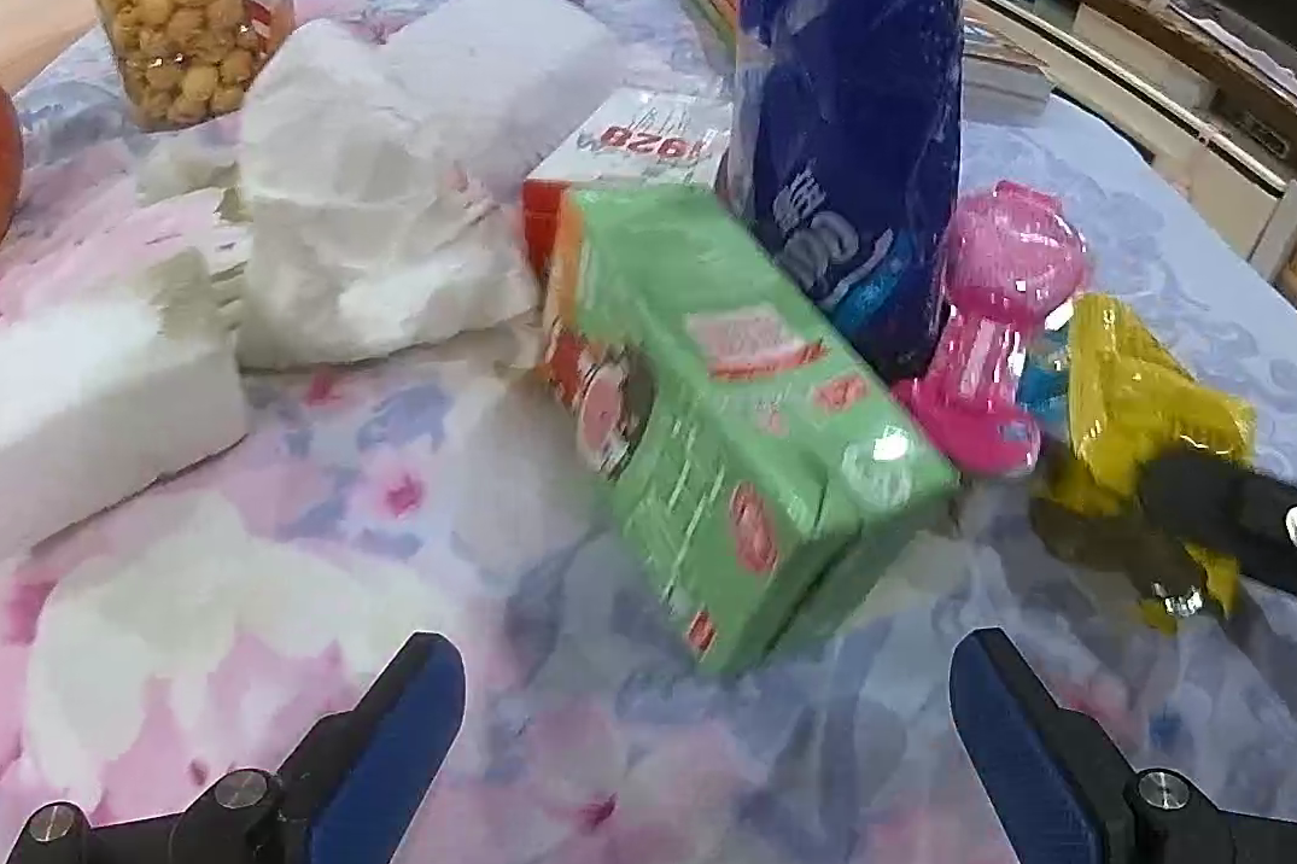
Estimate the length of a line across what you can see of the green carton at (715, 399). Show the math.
True size ≈ 5.3 cm
Edges: (602, 494), (821, 312)
Apparent size = √((821 − 602)² + (494 − 312)²) = 285 px
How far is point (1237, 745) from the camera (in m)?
0.122
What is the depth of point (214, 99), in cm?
25.0
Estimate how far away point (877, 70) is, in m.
0.121
